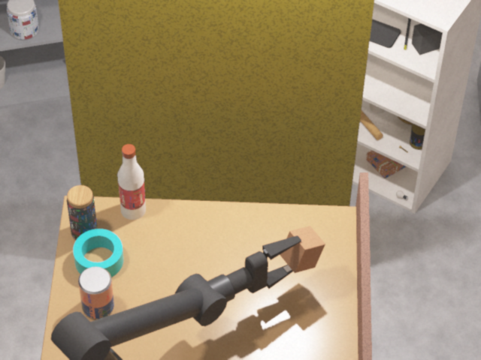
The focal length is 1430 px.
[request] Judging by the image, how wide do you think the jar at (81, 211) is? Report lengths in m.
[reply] 0.06 meters
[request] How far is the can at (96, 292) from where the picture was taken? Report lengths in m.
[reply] 3.17 meters
